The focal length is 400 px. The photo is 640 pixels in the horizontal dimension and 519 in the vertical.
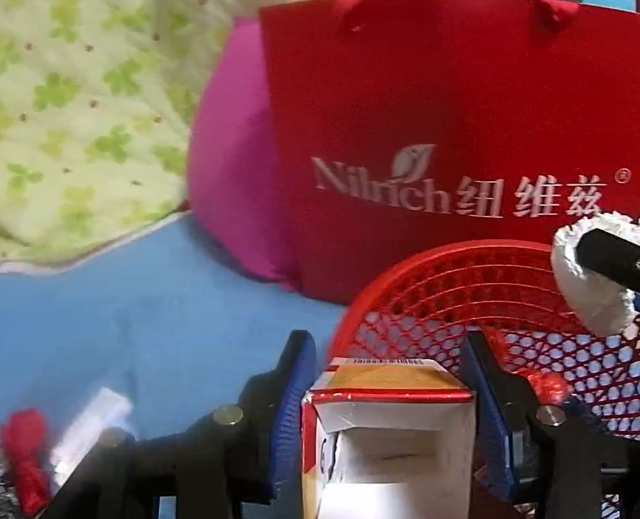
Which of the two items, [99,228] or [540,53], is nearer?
[540,53]

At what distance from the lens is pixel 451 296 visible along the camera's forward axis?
0.30 metres

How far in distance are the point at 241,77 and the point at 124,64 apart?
52.2cm

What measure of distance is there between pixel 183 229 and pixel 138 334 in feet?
0.94

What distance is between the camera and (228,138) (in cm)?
48.5

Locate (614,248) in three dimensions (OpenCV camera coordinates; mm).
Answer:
(123, -3, 134)

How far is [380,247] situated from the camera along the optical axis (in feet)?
1.18

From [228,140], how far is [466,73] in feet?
1.11

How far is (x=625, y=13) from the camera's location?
0.16 meters

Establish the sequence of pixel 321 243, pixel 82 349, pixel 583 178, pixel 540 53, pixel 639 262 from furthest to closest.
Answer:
1. pixel 82 349
2. pixel 321 243
3. pixel 583 178
4. pixel 540 53
5. pixel 639 262

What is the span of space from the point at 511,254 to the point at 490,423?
0.23m

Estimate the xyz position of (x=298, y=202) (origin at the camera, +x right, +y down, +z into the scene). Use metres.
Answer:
(-0.022, -0.056, 0.389)

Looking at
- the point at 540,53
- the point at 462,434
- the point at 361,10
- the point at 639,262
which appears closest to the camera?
the point at 462,434

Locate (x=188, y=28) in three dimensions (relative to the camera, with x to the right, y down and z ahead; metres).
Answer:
(-0.293, -0.469, 0.695)

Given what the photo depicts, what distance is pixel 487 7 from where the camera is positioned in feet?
0.62

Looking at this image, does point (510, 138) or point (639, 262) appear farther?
point (510, 138)

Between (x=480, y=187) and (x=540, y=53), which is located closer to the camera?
(x=540, y=53)

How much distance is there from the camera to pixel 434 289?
29.0cm

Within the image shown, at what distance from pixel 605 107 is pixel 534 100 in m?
0.06

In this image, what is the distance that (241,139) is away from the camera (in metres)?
0.47

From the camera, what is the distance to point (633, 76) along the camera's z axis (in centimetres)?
18.9

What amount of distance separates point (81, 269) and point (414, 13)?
27.45 inches

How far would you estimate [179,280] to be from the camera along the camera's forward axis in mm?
561
